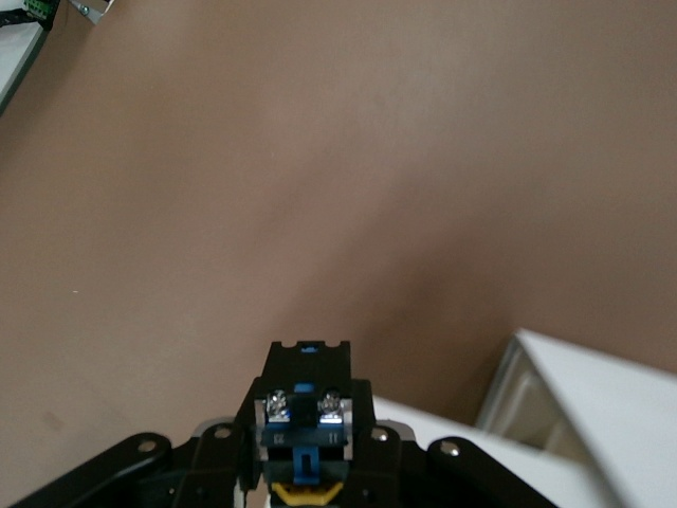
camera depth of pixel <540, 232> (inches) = 16.9
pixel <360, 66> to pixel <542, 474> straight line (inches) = 15.0
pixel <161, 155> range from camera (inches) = 18.6
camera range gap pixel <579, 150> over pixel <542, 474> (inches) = 6.6
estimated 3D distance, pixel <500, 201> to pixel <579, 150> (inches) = 3.5
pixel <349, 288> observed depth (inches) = 18.8
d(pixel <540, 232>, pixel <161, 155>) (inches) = 17.0
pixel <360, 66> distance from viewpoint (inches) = 16.4
